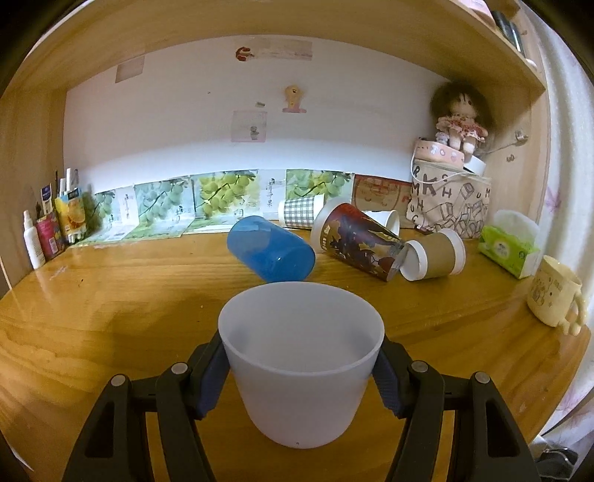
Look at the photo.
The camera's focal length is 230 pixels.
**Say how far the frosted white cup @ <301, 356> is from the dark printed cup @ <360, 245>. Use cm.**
~18.8cm.

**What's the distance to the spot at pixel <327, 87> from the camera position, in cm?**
~39.7cm.

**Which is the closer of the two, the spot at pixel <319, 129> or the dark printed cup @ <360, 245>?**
The dark printed cup @ <360, 245>.

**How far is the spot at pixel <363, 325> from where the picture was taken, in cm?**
~9.7cm.

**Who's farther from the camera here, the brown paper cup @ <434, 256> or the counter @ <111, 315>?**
The brown paper cup.

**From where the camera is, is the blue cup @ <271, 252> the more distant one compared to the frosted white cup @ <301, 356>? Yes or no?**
Yes.

